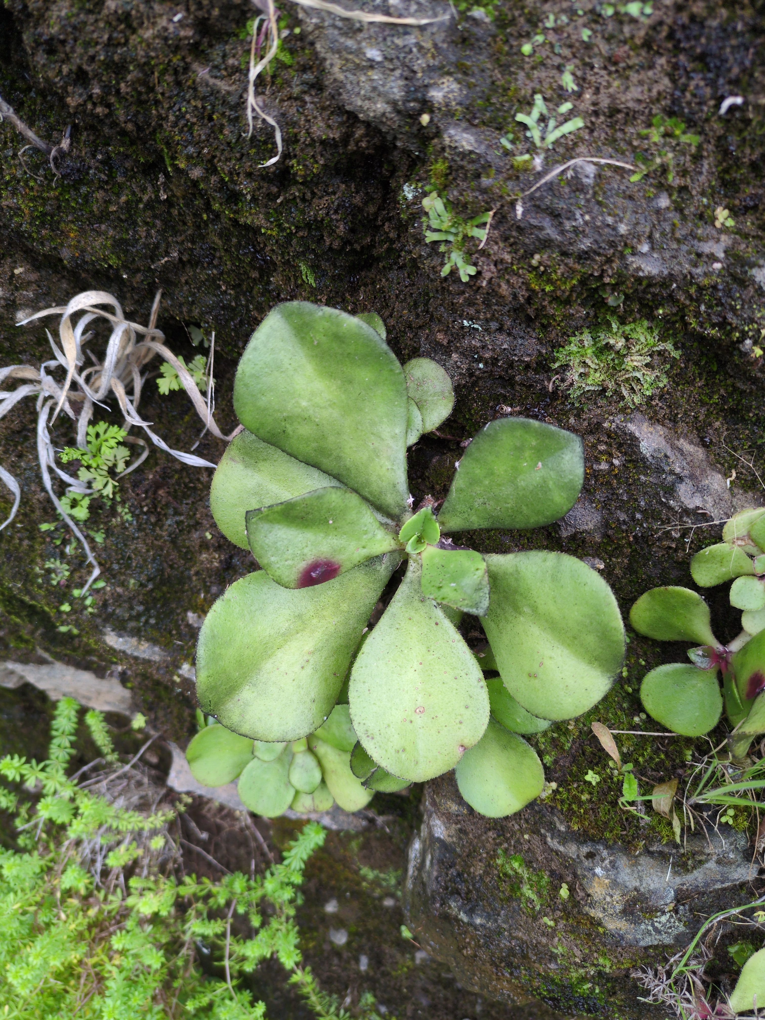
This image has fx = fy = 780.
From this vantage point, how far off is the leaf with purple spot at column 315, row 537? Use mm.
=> Roughly 202 mm from the viewpoint.
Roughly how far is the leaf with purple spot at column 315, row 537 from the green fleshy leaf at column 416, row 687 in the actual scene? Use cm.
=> 4.7 cm or so.
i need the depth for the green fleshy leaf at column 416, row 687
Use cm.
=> Its depth is about 20.4 cm.
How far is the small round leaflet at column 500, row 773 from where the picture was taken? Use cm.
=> The small round leaflet at column 500, row 773 sits about 23.0 cm away.
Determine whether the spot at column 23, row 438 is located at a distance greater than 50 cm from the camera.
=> no
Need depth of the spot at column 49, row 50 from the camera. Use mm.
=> The spot at column 49, row 50 sits about 201 mm away.
